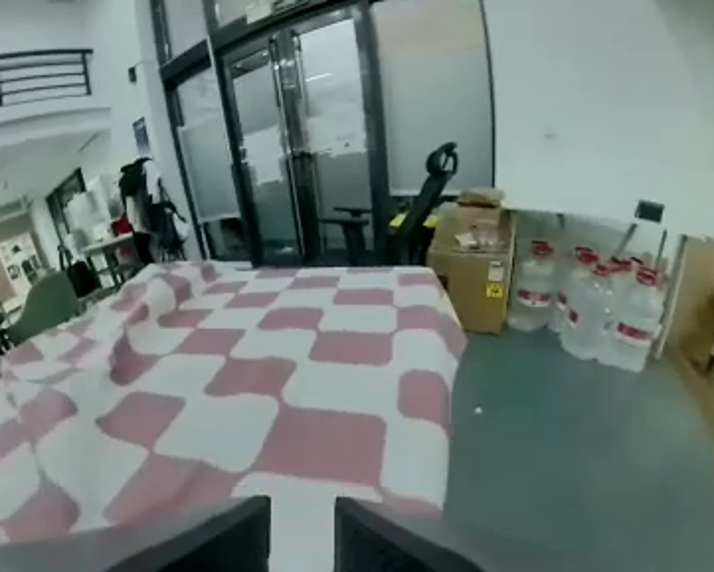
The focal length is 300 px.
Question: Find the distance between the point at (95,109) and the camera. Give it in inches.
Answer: 110.1 in

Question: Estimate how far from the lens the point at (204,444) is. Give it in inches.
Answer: 7.2 in

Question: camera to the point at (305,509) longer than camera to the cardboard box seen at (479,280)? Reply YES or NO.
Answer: NO

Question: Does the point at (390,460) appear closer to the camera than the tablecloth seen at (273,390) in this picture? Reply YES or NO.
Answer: YES

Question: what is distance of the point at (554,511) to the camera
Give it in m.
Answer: 0.747 m

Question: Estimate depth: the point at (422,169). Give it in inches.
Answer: 100.3 in

